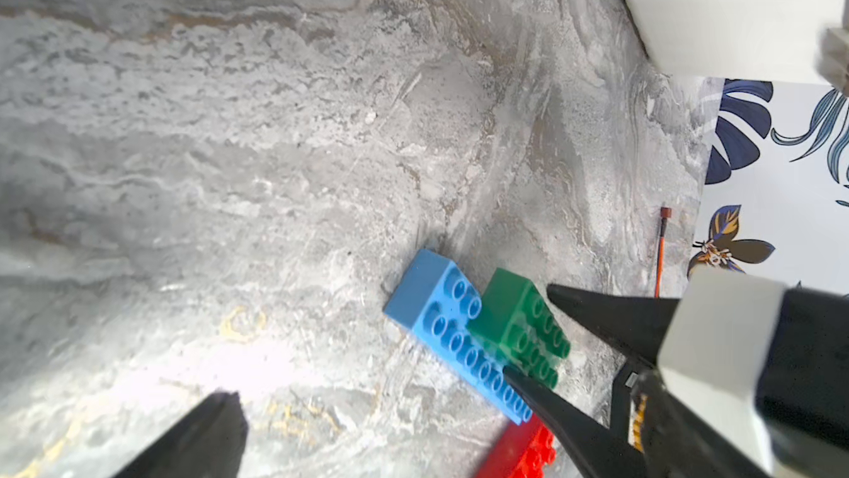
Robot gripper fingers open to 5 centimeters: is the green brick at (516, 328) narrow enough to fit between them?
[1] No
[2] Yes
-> [2]
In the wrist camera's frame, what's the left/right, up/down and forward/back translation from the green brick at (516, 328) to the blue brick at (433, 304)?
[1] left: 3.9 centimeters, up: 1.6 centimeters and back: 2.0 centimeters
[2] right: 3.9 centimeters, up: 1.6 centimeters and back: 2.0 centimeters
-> [1]
